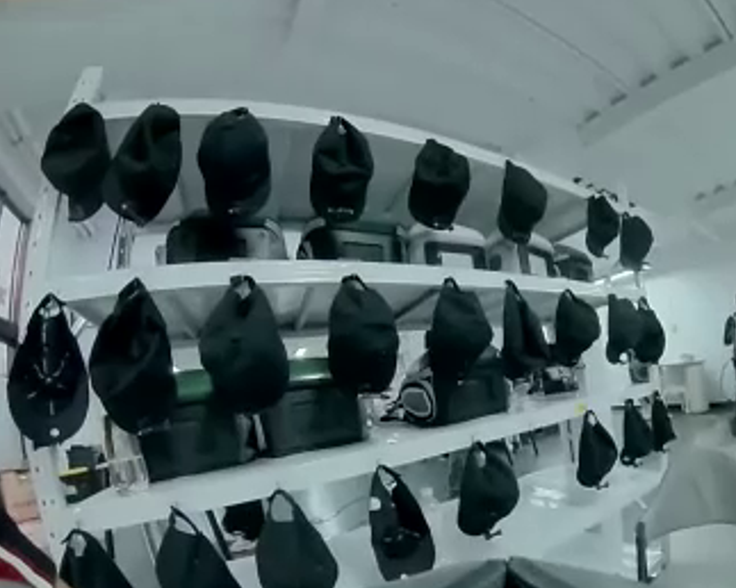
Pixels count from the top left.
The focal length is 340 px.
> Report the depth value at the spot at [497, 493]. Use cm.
64.5 centimeters.
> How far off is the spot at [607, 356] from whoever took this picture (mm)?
Close to 1028 millimeters.
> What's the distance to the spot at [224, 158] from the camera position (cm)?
74.0 centimeters or so.
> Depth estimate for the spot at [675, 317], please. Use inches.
Roughly 132.4 inches from the viewpoint.
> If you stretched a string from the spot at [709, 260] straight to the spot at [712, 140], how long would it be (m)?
roughly 2.103 meters
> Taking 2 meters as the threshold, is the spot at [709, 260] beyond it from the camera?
Yes.
